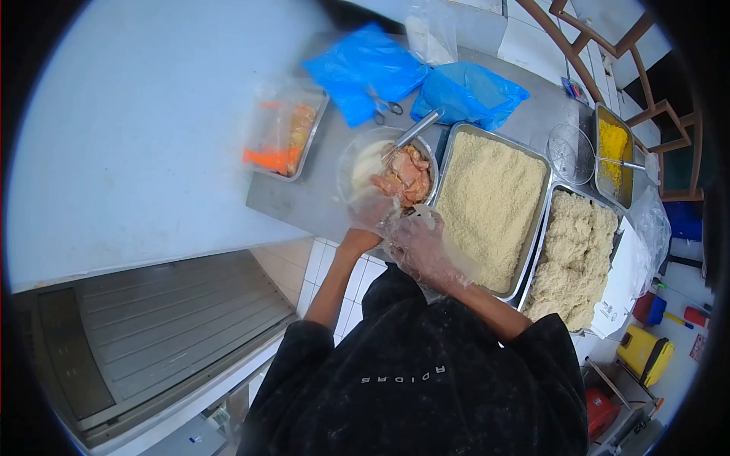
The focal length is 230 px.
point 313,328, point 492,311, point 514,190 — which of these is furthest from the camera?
point 514,190

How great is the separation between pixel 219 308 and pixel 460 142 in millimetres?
1345

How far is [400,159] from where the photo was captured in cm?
51.8

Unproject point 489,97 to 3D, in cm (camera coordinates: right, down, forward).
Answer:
(29.0, -31.5, 41.9)

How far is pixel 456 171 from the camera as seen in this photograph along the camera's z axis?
53.2cm

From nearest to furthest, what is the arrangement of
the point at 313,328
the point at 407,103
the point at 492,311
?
the point at 492,311
the point at 313,328
the point at 407,103

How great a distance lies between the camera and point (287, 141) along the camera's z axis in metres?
0.609

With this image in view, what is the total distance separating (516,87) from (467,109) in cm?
14.9

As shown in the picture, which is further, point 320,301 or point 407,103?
point 407,103

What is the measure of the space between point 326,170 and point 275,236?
1.683 ft

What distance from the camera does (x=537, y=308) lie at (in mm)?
437

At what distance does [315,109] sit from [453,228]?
0.521 m

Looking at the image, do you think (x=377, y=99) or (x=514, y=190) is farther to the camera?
(x=377, y=99)

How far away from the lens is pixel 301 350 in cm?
32.5

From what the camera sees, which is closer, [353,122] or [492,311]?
[492,311]

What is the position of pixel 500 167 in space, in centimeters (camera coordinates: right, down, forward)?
(33.8, -16.3, 49.5)

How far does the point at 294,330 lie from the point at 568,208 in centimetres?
67.0

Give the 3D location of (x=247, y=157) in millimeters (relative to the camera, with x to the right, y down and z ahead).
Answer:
(-350, -228, 609)

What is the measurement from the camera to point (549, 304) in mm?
424

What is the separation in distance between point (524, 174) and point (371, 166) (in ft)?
1.295

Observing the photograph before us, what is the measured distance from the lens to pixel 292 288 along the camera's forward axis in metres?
1.678

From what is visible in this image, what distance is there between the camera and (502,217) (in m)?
0.506

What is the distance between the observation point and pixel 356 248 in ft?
1.372
